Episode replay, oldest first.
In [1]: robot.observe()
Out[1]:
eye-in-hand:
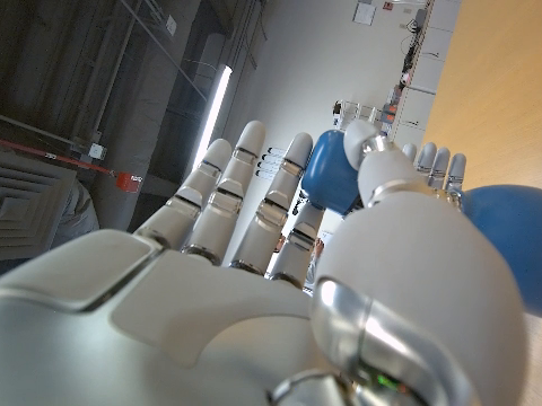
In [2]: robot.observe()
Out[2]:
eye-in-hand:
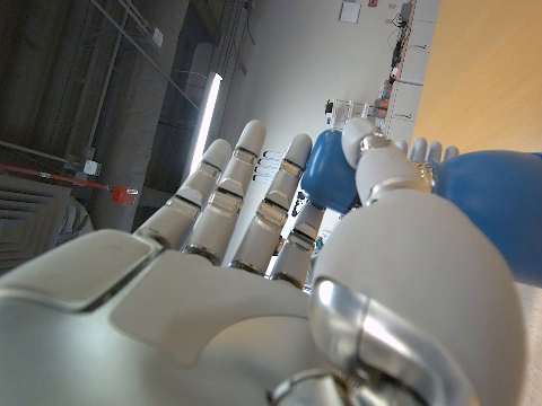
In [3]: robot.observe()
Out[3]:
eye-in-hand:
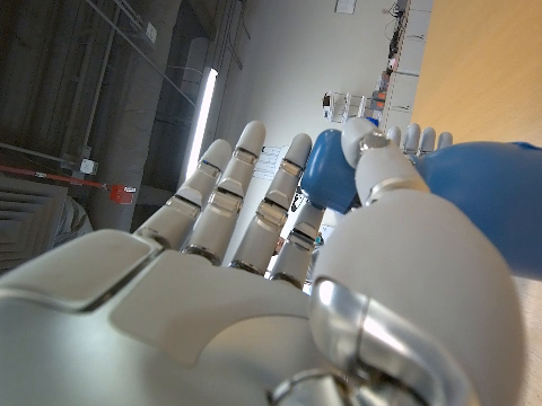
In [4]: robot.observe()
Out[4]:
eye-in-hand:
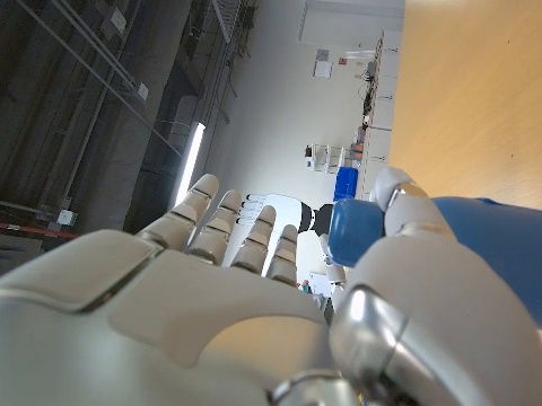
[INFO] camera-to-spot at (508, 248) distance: 12cm
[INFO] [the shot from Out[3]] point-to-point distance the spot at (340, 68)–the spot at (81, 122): 307cm
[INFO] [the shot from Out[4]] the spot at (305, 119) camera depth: 381cm
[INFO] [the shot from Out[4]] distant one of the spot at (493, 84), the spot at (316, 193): the spot at (316, 193)
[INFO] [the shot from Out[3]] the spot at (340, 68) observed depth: 346cm
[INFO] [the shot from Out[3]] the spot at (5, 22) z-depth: 220cm
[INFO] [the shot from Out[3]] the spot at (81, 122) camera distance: 237cm
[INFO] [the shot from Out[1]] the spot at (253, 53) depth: 382cm
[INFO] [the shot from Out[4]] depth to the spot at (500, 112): 38cm
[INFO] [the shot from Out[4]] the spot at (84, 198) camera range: 237cm
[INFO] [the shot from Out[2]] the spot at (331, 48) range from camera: 354cm
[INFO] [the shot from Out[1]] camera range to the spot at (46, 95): 246cm
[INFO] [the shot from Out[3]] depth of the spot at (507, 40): 42cm
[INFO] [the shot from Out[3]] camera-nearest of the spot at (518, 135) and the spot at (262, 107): the spot at (518, 135)
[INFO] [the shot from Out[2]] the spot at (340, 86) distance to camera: 349cm
